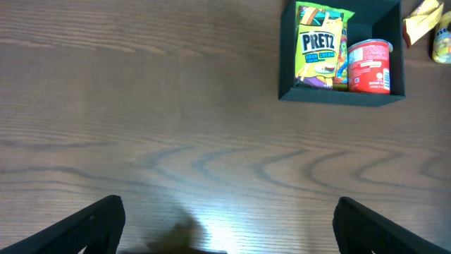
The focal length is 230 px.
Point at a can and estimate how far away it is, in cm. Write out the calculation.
Location: (368, 71)
Endpoints: (370, 39), (370, 92)
Span in pixels = 92 − 39 = 53 px
True span ≈ 9.6 cm
Distance = focal length × true span / span in pixels = 230 × 9.6 / 53 = 41.7 cm
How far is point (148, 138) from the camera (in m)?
0.43
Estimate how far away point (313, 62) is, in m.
0.39
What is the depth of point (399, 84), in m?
0.39
